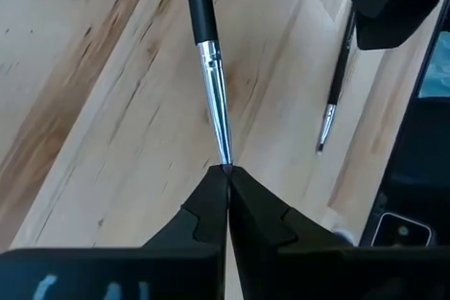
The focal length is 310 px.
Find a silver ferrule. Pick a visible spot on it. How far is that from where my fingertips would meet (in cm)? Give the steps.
Where the fingertips would meet: pixel (230, 184), depth ≈ 11.0 cm
Silver ferrule: pixel (209, 46), depth ≈ 9.9 cm
Ahead = object depth − fingertip depth = 9.9 − 11.0 = -1.1 cm
Right of the fingertips ≈ -0.8 cm
Down from the fingertips ≈ -4.6 cm
Distance = √(ahead² + right² + down²) = √((-1.1)² + (-0.8)² + (-4.6)²) = 4.8 cm
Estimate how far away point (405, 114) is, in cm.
34.3
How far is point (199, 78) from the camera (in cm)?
15.8
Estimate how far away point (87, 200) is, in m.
0.132
